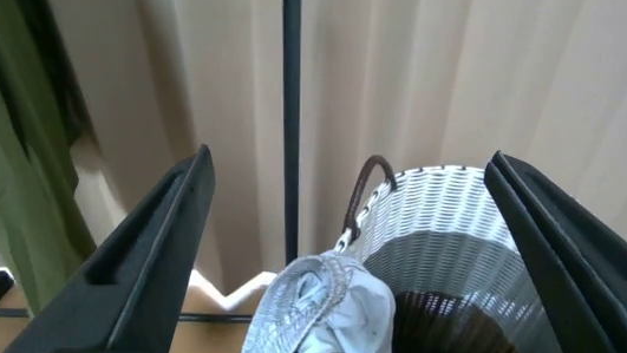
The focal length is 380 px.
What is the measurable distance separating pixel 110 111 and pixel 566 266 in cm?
74.8

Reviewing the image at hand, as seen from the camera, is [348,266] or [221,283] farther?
[221,283]

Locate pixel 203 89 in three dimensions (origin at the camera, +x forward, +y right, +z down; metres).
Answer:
(0.687, -0.192, -0.153)

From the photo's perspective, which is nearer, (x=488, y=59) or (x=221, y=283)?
(x=488, y=59)

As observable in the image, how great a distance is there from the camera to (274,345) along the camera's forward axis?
42.4 cm

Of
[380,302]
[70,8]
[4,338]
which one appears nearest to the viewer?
[380,302]

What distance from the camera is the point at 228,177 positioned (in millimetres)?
807

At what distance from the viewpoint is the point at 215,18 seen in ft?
2.01

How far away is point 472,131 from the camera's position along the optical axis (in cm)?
72.6

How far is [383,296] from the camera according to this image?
41.5cm

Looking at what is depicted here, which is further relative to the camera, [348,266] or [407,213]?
[407,213]

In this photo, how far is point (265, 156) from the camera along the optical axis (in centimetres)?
77.0

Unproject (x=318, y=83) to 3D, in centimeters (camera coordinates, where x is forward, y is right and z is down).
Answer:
(66.9, 0.9, -16.0)

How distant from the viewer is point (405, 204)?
25.35 inches

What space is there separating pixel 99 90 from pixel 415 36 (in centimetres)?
54.2

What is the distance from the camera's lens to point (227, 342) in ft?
2.79

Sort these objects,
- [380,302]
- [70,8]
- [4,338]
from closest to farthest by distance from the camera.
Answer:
[380,302], [70,8], [4,338]

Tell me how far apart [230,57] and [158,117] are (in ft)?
0.60

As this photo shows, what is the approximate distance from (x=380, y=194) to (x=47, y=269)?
436 millimetres

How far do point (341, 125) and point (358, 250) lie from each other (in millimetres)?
272

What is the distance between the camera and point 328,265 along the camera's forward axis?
1.358 feet

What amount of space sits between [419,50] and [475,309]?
536mm

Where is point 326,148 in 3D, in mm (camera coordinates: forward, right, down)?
(750, 26, -54)
